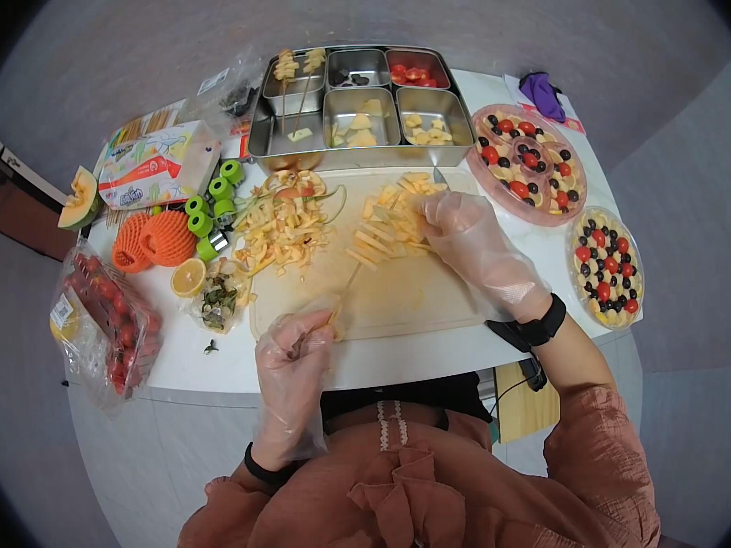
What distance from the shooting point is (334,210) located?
377 mm

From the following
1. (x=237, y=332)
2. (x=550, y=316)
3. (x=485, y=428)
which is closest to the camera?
(x=550, y=316)

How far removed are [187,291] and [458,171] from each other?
42.1 cm

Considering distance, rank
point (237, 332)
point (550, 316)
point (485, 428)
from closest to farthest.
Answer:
point (550, 316), point (237, 332), point (485, 428)

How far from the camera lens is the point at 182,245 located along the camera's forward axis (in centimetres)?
32.5

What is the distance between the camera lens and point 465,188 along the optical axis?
393mm

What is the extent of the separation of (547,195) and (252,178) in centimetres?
48.1

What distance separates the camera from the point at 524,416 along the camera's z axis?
0.578 m

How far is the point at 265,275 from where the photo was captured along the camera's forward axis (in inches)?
14.04

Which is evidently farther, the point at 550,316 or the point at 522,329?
the point at 522,329

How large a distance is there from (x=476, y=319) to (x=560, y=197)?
0.279 m

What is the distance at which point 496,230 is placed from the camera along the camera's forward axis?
0.282 metres

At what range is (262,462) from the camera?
24.3 centimetres

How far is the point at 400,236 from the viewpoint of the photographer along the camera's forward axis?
36.0cm

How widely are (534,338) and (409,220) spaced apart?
215mm

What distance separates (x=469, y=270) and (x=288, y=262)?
22.2 centimetres

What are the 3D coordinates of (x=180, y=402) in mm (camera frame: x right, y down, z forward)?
(-813, 550, 938)

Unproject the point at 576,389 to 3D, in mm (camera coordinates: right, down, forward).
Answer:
(253, 139, 246)

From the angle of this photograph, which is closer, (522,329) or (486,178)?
(522,329)

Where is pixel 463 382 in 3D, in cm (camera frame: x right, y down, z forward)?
(18.3, 20.4, 48.1)

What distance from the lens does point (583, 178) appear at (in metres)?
0.395

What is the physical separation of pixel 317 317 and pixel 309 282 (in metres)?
0.105
